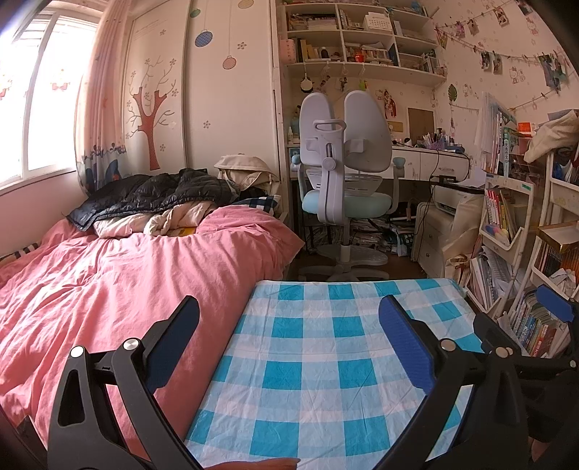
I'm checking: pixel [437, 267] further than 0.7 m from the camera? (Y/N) Y.
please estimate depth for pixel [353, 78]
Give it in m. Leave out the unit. 1.362
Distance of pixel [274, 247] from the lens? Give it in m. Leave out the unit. 0.693
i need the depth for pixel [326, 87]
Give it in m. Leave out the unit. 1.411
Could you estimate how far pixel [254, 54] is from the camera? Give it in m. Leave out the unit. 1.015
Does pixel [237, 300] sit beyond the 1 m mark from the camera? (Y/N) N.
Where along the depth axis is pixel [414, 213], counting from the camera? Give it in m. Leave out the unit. 1.560
